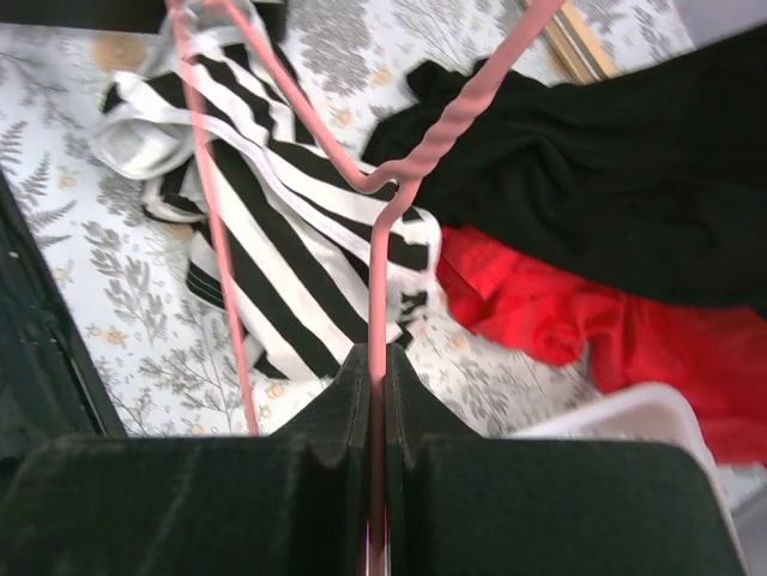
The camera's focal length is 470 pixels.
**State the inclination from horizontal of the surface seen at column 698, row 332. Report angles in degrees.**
84

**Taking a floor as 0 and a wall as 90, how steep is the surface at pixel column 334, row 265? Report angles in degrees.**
37

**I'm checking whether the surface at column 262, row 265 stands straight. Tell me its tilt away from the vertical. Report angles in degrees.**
74

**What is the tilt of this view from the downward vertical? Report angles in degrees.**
16

